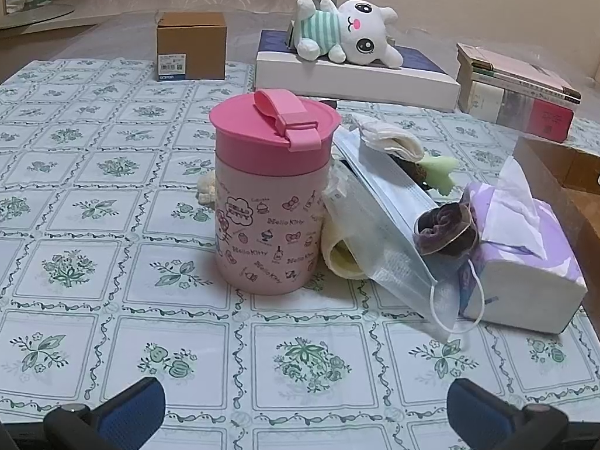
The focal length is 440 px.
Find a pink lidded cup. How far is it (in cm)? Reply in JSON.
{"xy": [269, 193], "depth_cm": 28.6}
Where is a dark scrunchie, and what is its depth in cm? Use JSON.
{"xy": [446, 228], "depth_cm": 31.7}
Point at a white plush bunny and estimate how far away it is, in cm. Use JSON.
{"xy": [353, 32], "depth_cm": 63.3}
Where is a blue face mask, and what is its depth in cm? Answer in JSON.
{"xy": [394, 222], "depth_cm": 33.5}
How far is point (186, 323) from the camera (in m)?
0.309
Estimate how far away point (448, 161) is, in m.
0.416
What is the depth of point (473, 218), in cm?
35.5
